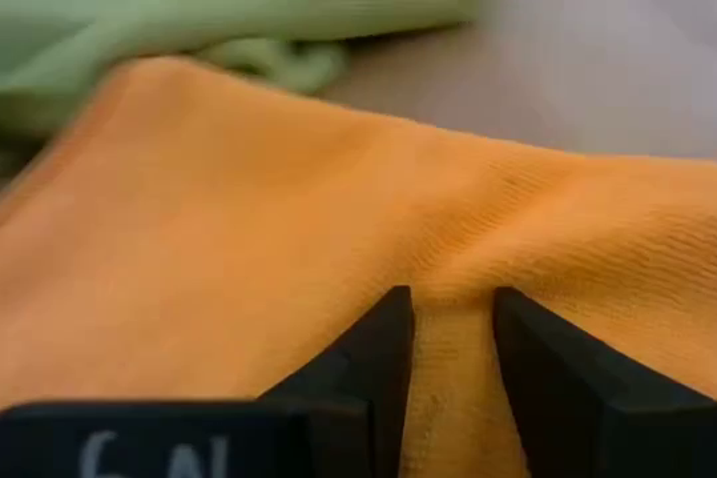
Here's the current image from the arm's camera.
Wrist image vertical direction from the gripper's centerline for the green towel at [59, 39] = up
the green towel at [59, 39] sideways correction (cm; use signs: + is right) = -13.2
fingertip plane to the green towel at [59, 39] (cm) = 6.3
